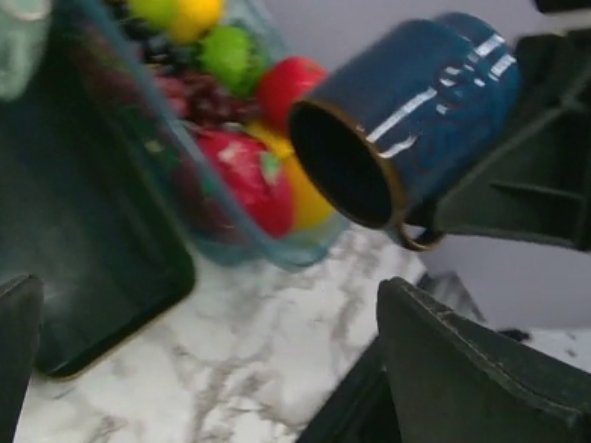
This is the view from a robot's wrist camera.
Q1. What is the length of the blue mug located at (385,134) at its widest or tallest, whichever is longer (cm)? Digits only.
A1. 9.2

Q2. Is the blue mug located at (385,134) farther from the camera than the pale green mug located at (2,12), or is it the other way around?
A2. pale green mug

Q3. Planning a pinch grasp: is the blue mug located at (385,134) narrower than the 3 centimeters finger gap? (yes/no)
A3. No

